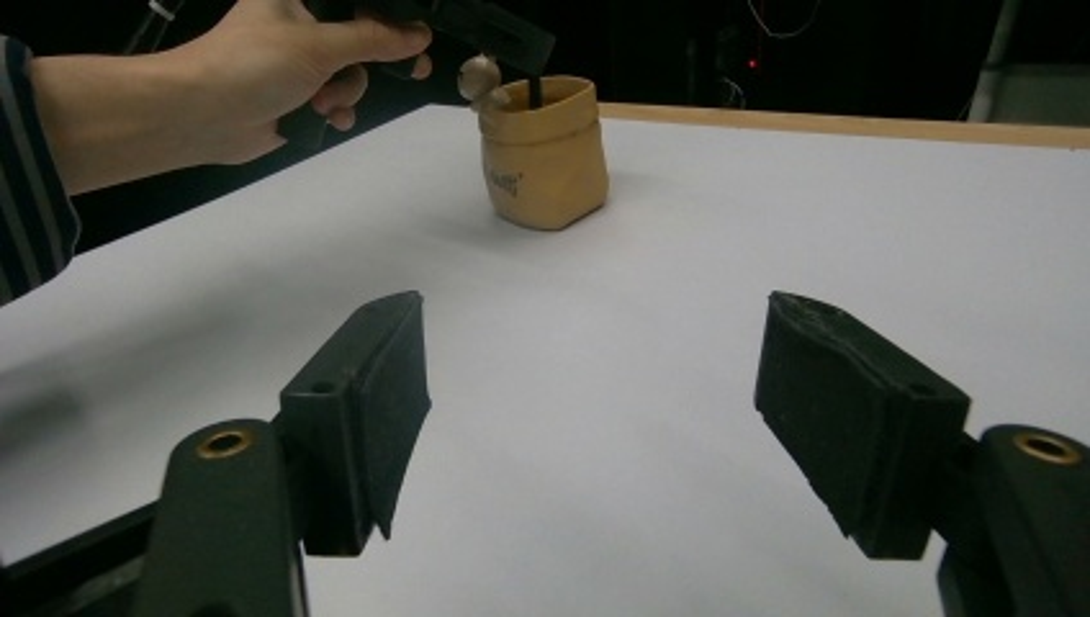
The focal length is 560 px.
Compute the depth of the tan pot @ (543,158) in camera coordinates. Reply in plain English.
The distance from the camera to the tan pot @ (543,158) is 32.4 cm.
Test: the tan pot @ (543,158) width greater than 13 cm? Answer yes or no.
No
